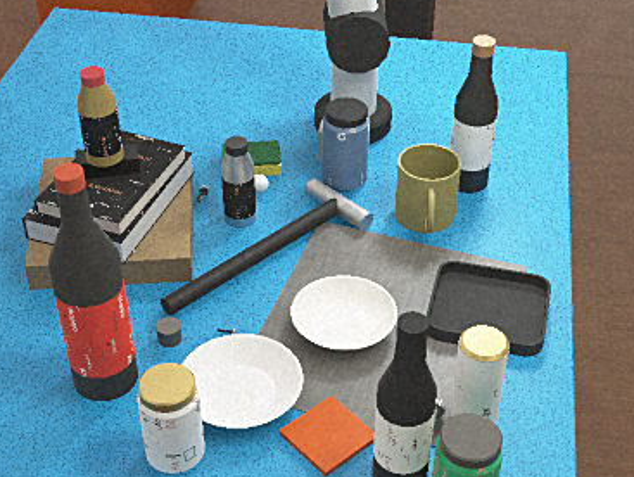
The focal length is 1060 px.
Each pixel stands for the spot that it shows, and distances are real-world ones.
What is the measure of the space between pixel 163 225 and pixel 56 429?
32.9 centimetres

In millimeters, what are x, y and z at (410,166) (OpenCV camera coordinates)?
(130, -100, 1484)

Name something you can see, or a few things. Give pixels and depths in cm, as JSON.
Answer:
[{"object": "hammer", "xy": [272, 244], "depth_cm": 140.8}, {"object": "jar", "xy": [171, 417], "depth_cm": 108.5}, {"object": "tray", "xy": [489, 305], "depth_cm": 134.8}, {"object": "bottle", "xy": [99, 118], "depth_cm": 132.5}]

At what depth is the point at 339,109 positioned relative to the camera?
1474 mm

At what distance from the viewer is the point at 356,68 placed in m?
1.54

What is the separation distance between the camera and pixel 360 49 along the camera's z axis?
1.52m

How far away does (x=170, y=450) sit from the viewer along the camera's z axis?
3.662ft

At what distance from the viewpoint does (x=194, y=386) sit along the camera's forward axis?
109.4cm

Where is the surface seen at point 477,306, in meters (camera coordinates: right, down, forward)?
(0.204, 0.087, 1.345)

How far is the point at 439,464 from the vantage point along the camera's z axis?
1060 millimetres

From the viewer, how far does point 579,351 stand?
8.364 ft

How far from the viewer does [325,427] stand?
118.6cm

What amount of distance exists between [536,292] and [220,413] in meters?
0.44

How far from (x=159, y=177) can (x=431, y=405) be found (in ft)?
1.77
